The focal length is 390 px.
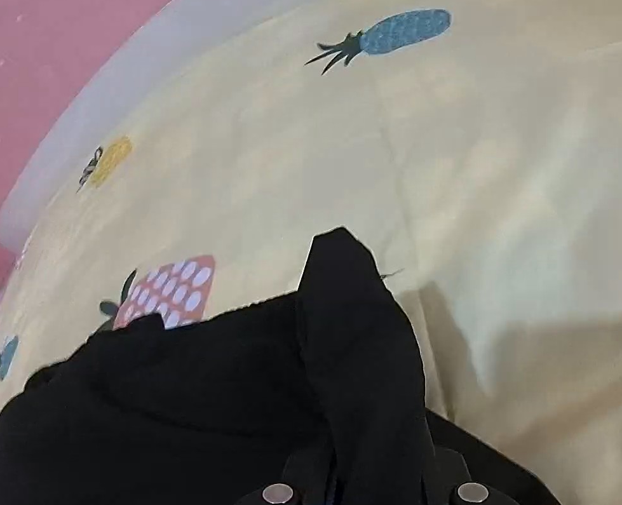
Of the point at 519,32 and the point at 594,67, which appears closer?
the point at 594,67

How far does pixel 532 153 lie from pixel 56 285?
643mm

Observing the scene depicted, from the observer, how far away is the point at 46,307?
525 mm

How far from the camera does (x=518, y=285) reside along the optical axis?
0.541 ft

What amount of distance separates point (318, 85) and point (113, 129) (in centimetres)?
52.7

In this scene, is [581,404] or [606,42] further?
[606,42]

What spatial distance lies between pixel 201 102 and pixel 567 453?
1.961 ft

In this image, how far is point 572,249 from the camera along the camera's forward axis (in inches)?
6.32

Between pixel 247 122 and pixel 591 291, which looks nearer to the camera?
pixel 591 291

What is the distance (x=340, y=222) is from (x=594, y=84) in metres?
0.22

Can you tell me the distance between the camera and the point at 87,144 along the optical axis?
0.74m

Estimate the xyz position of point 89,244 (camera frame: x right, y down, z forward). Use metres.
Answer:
(-0.332, -0.026, 0.525)

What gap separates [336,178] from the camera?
0.30m

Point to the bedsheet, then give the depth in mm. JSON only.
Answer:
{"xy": [534, 148], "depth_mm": 211}

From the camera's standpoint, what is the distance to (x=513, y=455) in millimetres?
126

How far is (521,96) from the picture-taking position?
0.806ft

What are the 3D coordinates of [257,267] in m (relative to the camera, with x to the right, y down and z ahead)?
(-0.039, 0.010, 0.287)

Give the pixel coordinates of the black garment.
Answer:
[133, 434]

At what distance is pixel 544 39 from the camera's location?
0.27 meters
